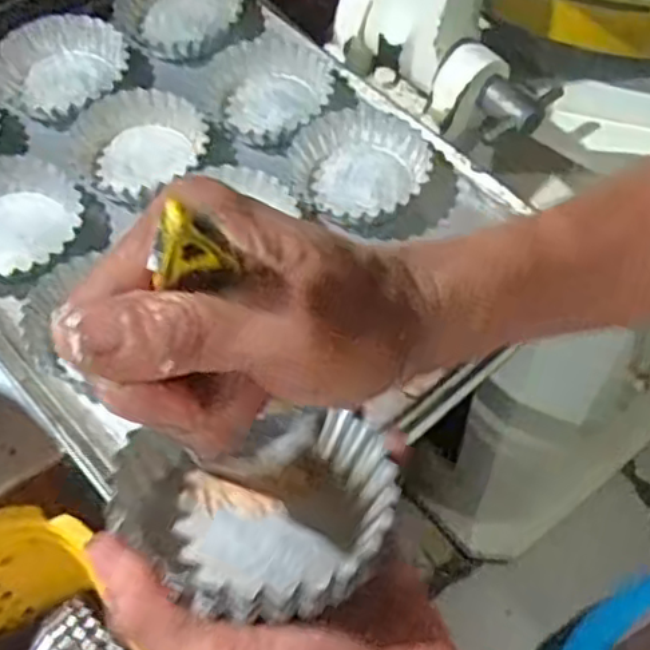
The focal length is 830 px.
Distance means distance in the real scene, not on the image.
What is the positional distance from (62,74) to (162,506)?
491 mm

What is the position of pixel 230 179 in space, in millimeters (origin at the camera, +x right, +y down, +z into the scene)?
(-66, -101, 587)

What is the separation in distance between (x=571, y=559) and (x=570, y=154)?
78.9 centimetres

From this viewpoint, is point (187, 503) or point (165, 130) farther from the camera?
point (165, 130)

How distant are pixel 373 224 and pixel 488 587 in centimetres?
85.5

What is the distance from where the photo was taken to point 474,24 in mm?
641

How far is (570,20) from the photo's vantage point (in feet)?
2.079

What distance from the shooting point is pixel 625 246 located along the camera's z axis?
27.4 centimetres

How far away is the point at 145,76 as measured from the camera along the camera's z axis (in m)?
0.689

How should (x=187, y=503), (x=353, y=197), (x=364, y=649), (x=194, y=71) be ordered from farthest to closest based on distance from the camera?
1. (x=194, y=71)
2. (x=353, y=197)
3. (x=187, y=503)
4. (x=364, y=649)

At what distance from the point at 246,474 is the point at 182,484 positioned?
0.083 ft

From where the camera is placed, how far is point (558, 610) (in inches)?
48.82

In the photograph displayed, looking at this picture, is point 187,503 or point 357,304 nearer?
point 357,304

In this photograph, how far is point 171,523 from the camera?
1.032 ft

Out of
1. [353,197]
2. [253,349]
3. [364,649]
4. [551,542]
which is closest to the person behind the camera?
[253,349]

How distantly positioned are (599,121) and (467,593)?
2.656 ft

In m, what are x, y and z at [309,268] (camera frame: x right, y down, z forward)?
(-0.004, -0.015, 0.225)

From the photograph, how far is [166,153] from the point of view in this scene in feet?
2.068

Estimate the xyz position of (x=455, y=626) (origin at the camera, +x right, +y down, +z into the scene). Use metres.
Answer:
(0.193, 0.446, 1.222)

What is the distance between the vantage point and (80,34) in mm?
691

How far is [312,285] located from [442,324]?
56mm

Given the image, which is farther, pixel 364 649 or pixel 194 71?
pixel 194 71

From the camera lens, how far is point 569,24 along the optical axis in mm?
639
